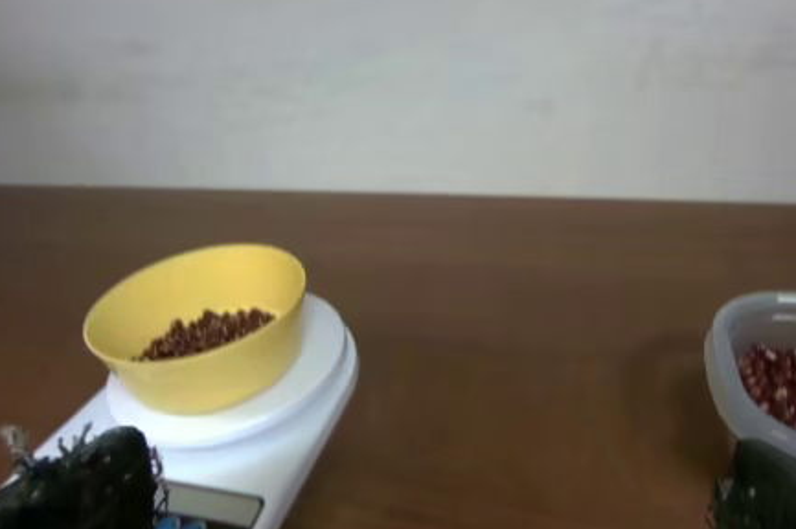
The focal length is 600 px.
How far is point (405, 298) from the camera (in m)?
0.475
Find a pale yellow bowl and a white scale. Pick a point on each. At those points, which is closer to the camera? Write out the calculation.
Pale yellow bowl: at (234, 276), depth ~ 38.8 cm
White scale: at (238, 454), depth ~ 30.9 cm
Compare the depths: 30.9 < 38.8
Closer: white scale
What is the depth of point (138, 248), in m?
0.602
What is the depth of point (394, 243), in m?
0.563
